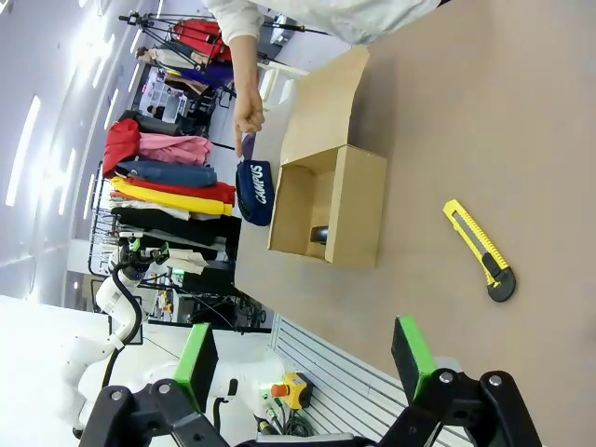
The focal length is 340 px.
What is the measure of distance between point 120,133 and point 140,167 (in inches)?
10.72

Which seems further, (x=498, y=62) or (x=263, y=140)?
(x=263, y=140)

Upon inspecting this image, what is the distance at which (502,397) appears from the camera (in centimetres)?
7.9

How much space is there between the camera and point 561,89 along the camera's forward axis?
0.879ft

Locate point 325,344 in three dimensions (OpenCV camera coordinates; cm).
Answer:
(6.8, 28.9, 82.5)

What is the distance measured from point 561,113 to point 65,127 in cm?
503.4

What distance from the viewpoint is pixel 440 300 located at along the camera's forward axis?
40.0 centimetres

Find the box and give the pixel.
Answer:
(331, 210)

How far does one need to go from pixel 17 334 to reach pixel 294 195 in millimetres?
1601

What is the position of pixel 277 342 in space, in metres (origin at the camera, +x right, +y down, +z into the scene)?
(-0.072, 0.367, 1.066)

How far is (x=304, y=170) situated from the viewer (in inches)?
28.40

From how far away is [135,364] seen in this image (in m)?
1.062

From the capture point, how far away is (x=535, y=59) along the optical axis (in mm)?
296

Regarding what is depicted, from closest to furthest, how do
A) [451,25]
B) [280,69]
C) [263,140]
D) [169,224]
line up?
[451,25], [263,140], [169,224], [280,69]

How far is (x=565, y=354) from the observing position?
23.9cm

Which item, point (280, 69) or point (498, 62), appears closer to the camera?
point (498, 62)

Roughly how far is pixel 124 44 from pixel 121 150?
5.159m

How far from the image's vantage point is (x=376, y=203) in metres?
0.522
